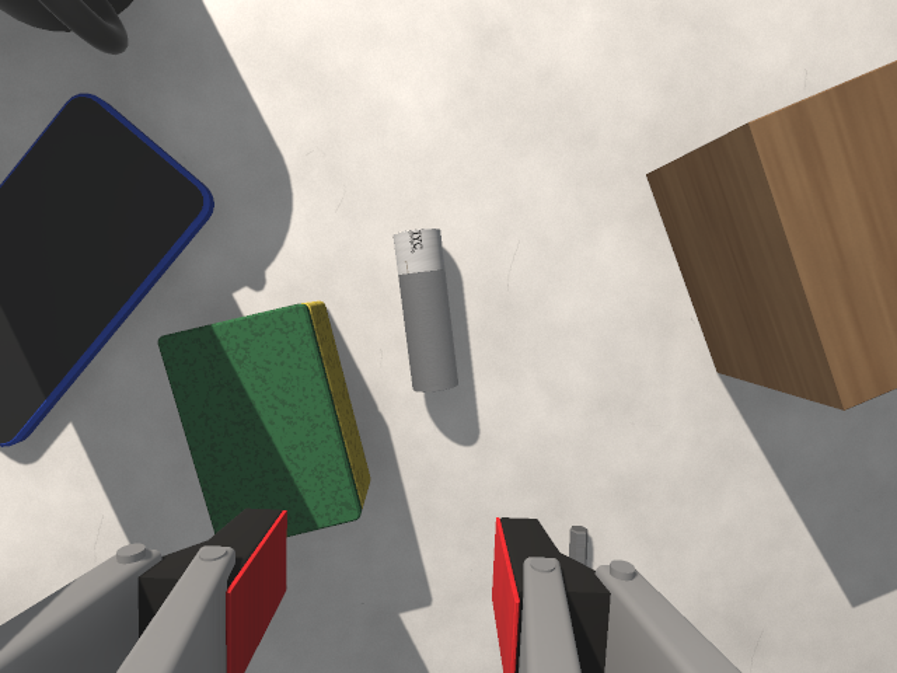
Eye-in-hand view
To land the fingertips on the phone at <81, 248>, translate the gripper 14.4 centimetres left, 8.0 centimetres up and 10.9 centimetres forward.
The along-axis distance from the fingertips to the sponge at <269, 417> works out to 8.0 centimetres.
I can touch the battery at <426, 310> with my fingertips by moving 0.6 centimetres right, 5.3 centimetres up and 10.1 centimetres forward.
